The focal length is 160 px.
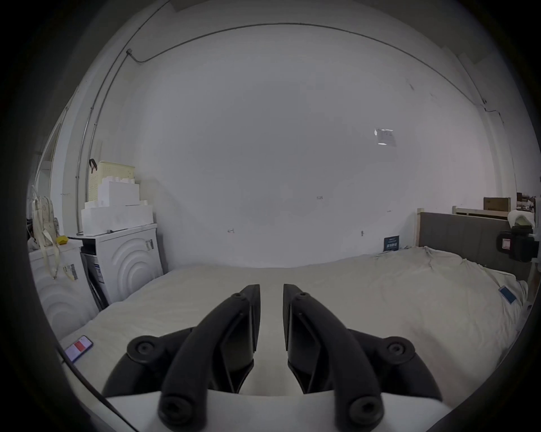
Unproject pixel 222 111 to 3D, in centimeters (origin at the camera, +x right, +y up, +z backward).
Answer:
(-38.1, 82.8, -104.1)

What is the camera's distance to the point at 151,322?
404mm

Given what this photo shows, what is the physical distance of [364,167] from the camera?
1049 millimetres

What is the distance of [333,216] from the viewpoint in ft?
3.55

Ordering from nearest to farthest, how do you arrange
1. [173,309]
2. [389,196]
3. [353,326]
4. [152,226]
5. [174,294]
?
[353,326], [173,309], [174,294], [152,226], [389,196]

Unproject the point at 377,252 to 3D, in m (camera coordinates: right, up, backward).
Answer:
(0.865, -0.296, -1.087)

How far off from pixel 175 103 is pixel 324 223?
1.66 meters

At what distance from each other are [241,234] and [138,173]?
1142mm

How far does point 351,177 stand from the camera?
3.473 feet

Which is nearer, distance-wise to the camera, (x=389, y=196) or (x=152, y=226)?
(x=152, y=226)

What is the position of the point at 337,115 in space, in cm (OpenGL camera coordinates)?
(51.8, 79.5, -102.3)

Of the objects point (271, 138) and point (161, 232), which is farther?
point (161, 232)

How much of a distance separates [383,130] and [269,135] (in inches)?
38.62

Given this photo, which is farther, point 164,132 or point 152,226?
point 164,132

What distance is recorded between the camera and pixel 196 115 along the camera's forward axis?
1050 millimetres

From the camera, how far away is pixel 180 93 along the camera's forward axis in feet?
3.39

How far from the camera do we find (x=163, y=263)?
1.16 metres

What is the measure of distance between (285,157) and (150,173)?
1153 millimetres

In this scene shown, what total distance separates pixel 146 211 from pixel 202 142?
681 millimetres

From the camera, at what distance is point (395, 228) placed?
107.1cm

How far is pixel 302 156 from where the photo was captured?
1.06 meters

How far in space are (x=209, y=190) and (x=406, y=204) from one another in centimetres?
161.3

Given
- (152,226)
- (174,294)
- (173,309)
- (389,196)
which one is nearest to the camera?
(173,309)
